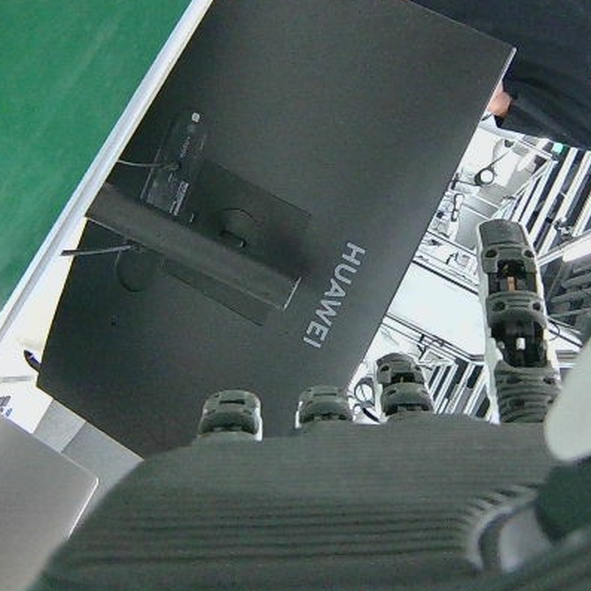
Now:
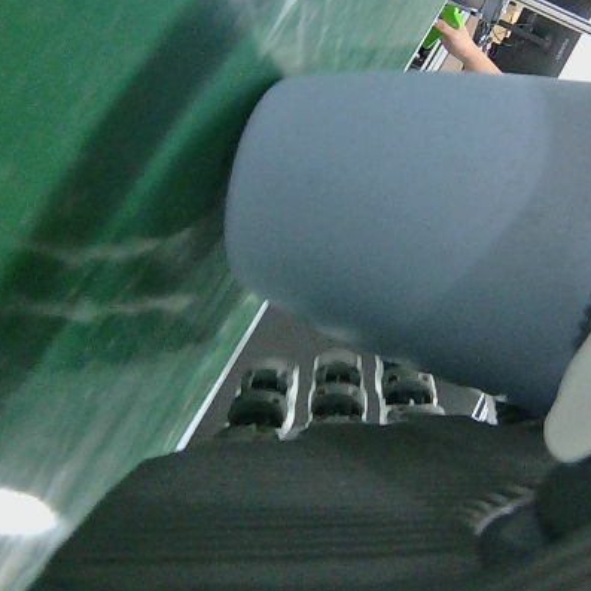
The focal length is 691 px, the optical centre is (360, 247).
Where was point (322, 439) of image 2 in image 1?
on the gripper
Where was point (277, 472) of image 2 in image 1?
on the gripper
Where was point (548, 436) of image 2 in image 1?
on the gripper
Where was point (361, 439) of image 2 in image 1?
on the gripper
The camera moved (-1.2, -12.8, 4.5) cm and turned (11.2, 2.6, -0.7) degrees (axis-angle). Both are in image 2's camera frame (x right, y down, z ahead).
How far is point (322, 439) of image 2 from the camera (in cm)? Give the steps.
In image 1: it moves with the camera, so can't triangulate
Estimated depth ≈ 9.5 cm
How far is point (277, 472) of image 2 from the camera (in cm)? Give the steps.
In image 1: it moves with the camera, so can't triangulate
Estimated depth ≈ 8.8 cm
